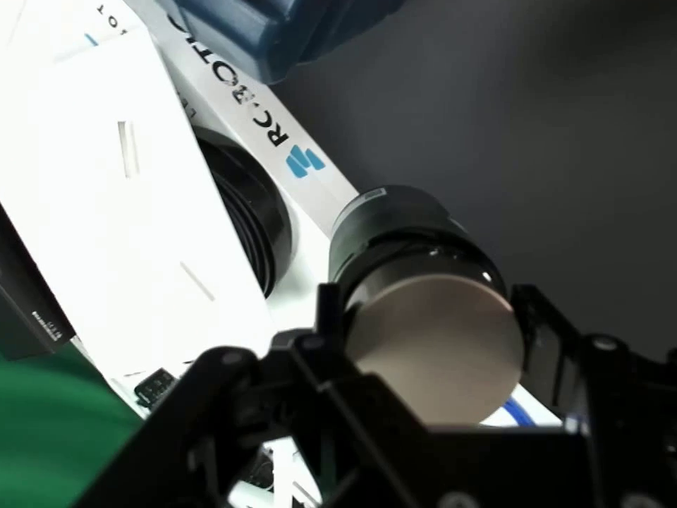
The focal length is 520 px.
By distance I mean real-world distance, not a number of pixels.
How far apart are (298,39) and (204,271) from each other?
312 mm

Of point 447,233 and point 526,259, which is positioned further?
point 526,259

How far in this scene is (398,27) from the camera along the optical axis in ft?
1.543

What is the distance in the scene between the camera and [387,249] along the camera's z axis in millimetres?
169

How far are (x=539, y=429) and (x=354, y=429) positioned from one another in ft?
0.122

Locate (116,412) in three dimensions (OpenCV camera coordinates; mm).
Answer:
(-446, 319, 1036)

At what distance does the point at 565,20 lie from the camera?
41.6 centimetres

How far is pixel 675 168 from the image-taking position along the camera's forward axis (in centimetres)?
44.3

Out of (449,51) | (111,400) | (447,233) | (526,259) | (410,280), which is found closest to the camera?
(410,280)

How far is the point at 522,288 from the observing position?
0.159 m

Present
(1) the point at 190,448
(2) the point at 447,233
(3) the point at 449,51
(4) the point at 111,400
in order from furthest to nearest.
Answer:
(4) the point at 111,400, (3) the point at 449,51, (2) the point at 447,233, (1) the point at 190,448

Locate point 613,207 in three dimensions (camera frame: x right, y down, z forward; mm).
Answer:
(254, -43, 480)

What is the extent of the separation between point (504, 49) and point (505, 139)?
8.1cm

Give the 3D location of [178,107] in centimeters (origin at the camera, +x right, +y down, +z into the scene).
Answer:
(-13.6, -12.4, 43.9)

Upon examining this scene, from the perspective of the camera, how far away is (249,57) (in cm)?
23.1

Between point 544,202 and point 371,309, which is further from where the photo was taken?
point 544,202

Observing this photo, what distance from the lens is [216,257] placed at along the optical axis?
494mm

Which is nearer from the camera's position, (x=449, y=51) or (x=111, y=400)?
(x=449, y=51)

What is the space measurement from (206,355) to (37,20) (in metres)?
0.700

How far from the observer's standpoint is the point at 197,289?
0.515 metres

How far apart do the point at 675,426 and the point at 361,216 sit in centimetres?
12.9

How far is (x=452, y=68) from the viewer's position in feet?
1.545

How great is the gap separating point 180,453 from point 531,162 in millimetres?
468
